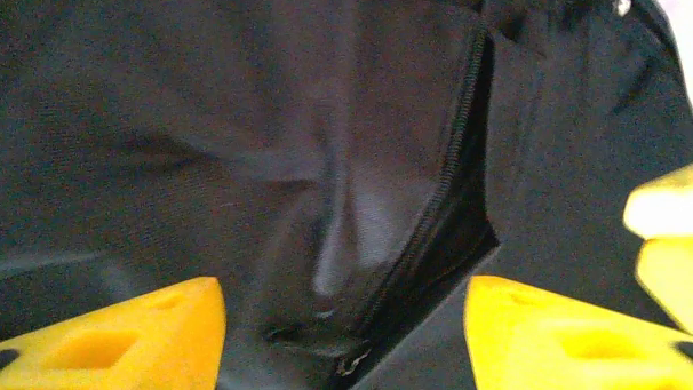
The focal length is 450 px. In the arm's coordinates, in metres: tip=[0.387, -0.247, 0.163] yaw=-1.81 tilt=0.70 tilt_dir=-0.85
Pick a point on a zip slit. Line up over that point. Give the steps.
Zip slit: at (456, 168)
Where the gripper would land: (260, 255)
Error right in the picture: about 0.086 m
Error up in the picture: about 0.029 m
Picture right, in the arm's axes = (cos(yaw), sin(yaw)) = (cos(-1.81), sin(-1.81)) = (-0.237, -0.972)
Picture up, in the arm's axes = (-sin(yaw), cos(yaw)) = (0.972, -0.237)
Move = error right * picture right + error up * picture up = 0.086 * (-0.237, -0.972) + 0.029 * (0.972, -0.237) = (0.008, -0.090) m
Goal = tip + move = (0.387, -0.247) + (0.008, -0.090) = (0.395, -0.337) m
Length of the move = sqrt(0.008^2 + (-0.090)^2) = 0.090 m
Lined up already (within 0.02 m)? 0.090 >= 0.02, so no
